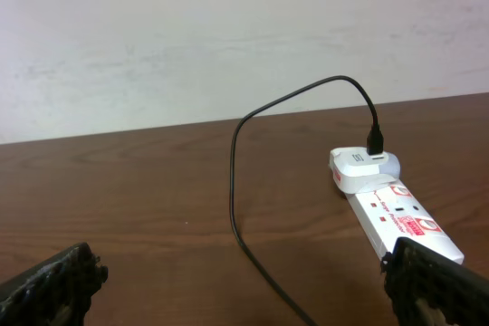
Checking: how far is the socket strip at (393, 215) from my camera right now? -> 296 mm
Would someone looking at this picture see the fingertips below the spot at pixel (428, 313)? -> No
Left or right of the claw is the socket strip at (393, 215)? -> Right
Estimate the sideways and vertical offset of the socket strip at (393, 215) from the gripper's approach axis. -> 158 mm to the right / 102 mm down
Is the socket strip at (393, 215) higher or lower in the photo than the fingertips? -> Higher
